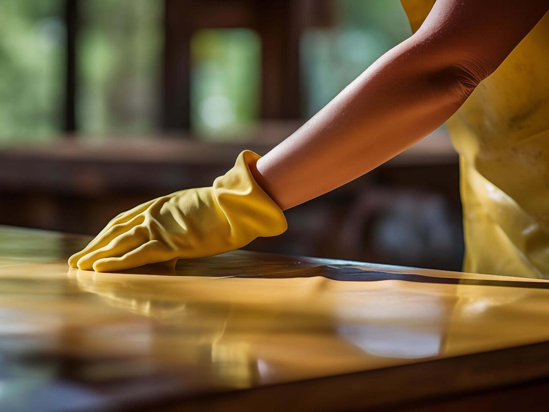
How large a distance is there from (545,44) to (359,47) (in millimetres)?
16672

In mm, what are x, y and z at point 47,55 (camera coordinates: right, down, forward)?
(-3879, -2569, 14286)

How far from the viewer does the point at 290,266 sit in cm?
105

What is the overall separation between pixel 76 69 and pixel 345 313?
5.00 metres

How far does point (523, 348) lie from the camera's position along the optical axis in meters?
0.62

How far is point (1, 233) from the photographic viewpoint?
1.40 meters

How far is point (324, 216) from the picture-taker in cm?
291

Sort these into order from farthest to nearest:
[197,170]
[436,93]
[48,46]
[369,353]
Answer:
[48,46]
[197,170]
[436,93]
[369,353]

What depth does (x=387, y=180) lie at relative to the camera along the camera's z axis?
108 inches

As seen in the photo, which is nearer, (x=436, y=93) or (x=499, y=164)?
(x=436, y=93)

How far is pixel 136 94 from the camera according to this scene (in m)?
13.8

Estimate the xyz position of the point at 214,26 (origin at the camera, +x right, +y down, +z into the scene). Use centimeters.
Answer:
(-43, -127, 599)

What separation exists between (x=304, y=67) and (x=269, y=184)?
5.61 m

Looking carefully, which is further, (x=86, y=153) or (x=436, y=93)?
(x=86, y=153)

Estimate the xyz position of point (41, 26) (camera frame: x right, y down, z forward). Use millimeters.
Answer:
(-3981, -3074, 14281)

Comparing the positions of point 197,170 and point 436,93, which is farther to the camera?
point 197,170

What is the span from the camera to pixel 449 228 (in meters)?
2.71

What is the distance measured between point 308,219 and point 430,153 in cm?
54

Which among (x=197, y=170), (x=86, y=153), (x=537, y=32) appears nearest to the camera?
(x=537, y=32)

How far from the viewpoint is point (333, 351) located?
1.95 ft

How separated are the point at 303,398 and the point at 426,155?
101 inches

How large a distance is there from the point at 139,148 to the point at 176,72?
2148 millimetres

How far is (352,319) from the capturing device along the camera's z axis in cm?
72
